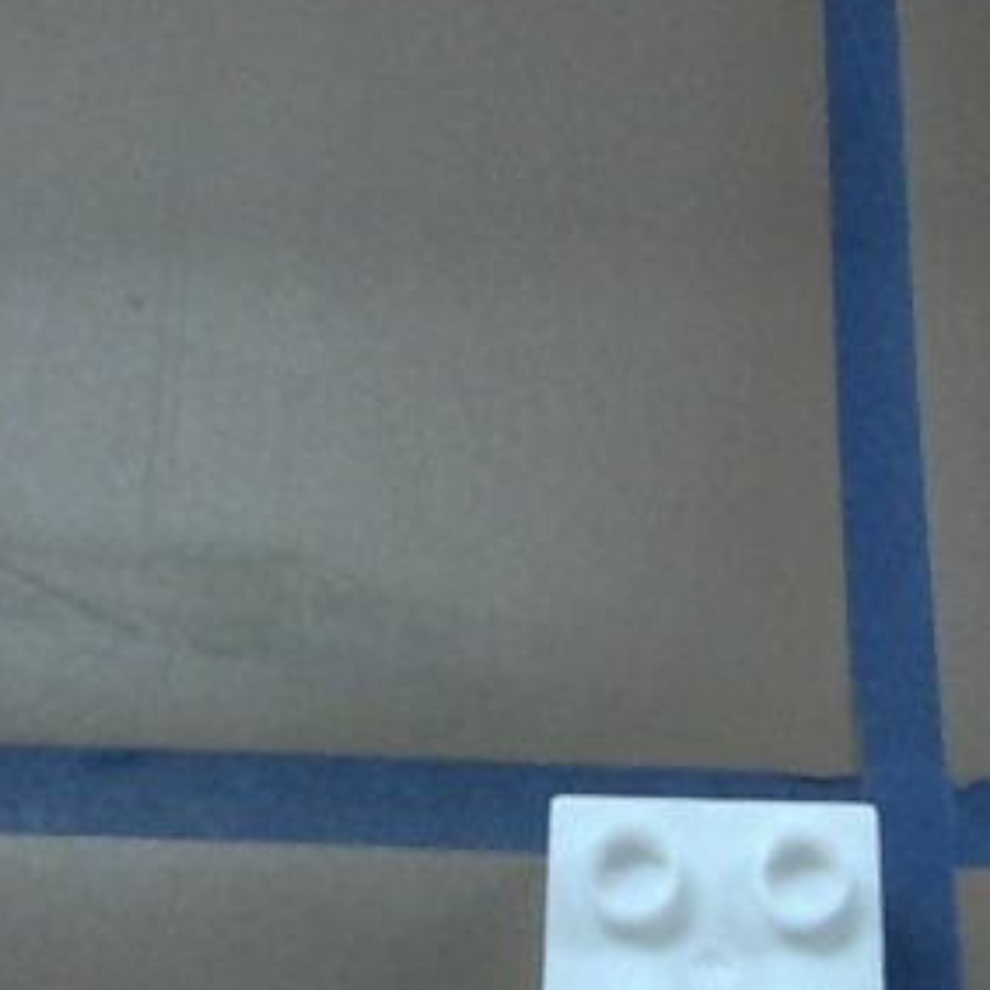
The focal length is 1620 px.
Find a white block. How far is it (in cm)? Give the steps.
Position in the image: (711, 928)
Endpoints: (543, 979), (879, 979)
Size in pixels = 879 − 543 = 336 px
Actual size ≈ 3.1 cm
Distance = focal length × actual size / size in pixels = 1620 × 3.1 / 336 = 14.9 cm
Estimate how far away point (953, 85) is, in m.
0.22
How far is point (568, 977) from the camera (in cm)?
14.9
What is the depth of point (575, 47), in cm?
22.0
